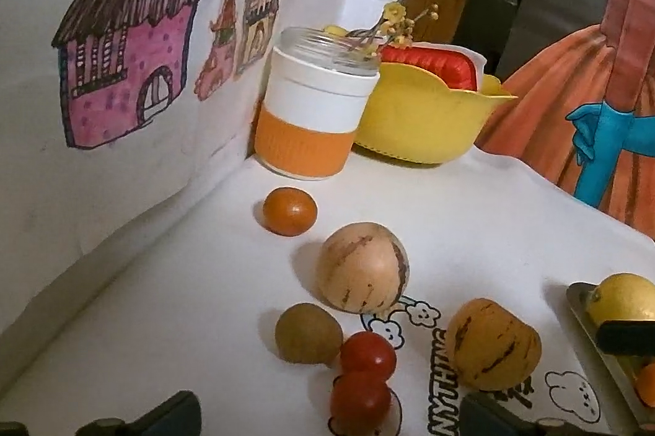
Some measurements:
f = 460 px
[request] what is distance of the orange-and-white cup to the camera
Answer in centimeters. Leave out the unit.
[reply] 31.3
[request] Give me the width of the orange-and-white cup, please. Answer in centimeters. Leave out the unit.
[reply] 7.4
[request] how far away is the yellow bowl from the camera in this shot
Answer in centimeters. Leave out the unit.
[reply] 38.3
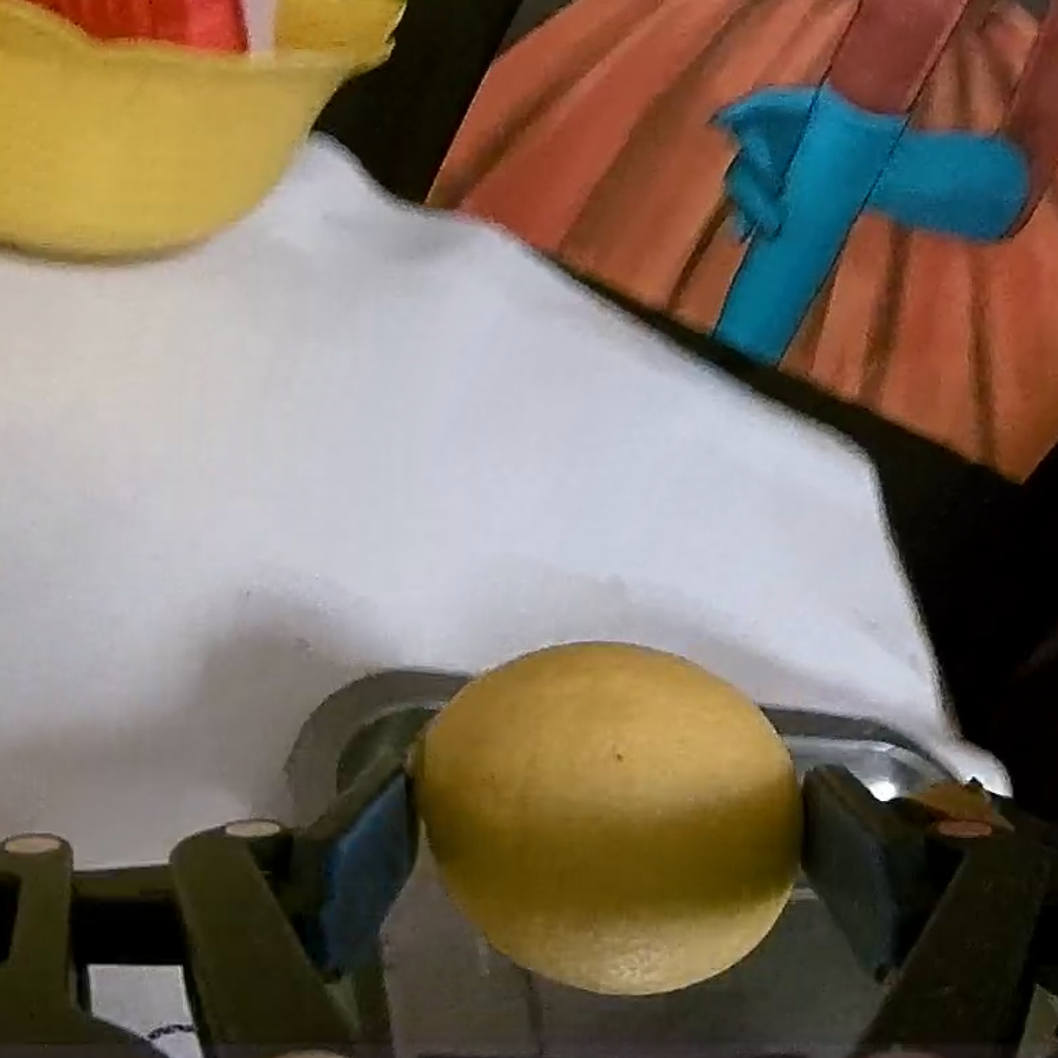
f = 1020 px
[request] what is distance of the yellow oval lemon seen at <610, 808> to the camera
Answer in centimeters. Leave out the unit.
[reply] 12.9
[request] Give me the width of the yellow oval lemon seen at <610, 808>, please. Answer in centimeters. Leave out the unit.
[reply] 5.2
[request] how far away is the metal tray seen at <443, 993> from the camera in this shot
Answer in centimeters. Leave out the unit.
[reply] 19.2
